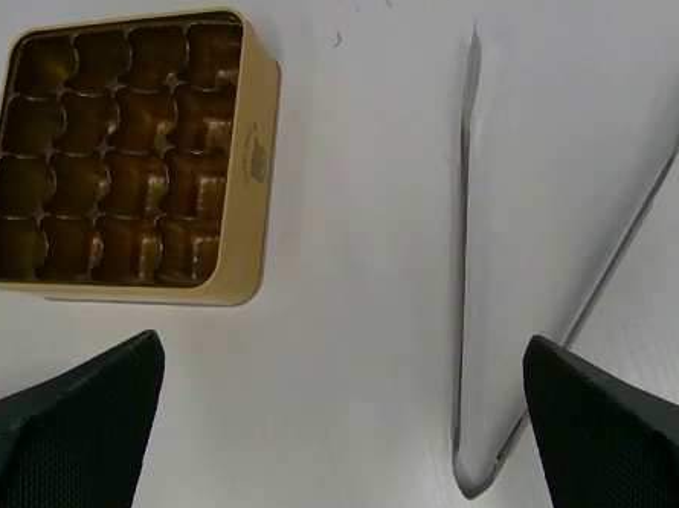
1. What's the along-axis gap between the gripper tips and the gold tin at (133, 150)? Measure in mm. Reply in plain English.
Something like 229 millimeters.
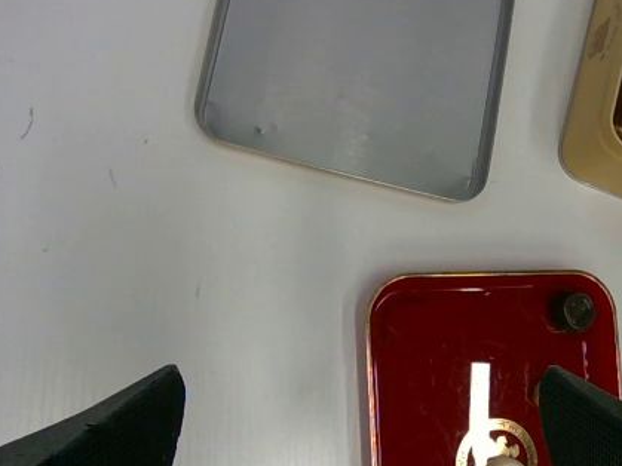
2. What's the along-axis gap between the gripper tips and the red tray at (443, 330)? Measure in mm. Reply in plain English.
Something like 146 millimeters.
